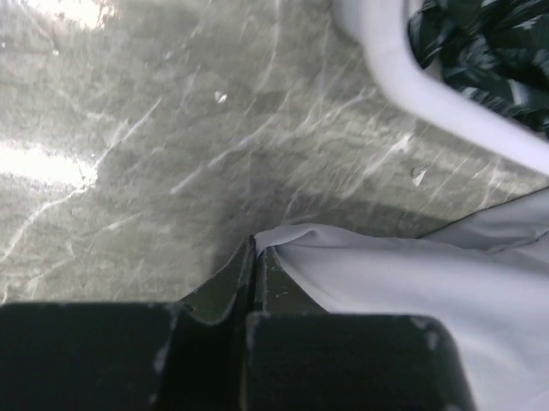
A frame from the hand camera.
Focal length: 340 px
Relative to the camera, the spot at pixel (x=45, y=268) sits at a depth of 20.5 cm.
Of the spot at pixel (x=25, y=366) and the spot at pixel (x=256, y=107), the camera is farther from the spot at pixel (x=256, y=107).
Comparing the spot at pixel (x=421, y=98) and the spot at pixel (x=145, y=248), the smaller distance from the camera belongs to the spot at pixel (x=421, y=98).
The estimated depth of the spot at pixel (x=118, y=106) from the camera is 18.2 cm.
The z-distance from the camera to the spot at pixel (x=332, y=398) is 2.9 cm.
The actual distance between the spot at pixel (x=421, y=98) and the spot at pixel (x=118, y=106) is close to 15.2 cm.
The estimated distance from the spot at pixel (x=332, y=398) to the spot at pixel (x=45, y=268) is 23.0 cm.
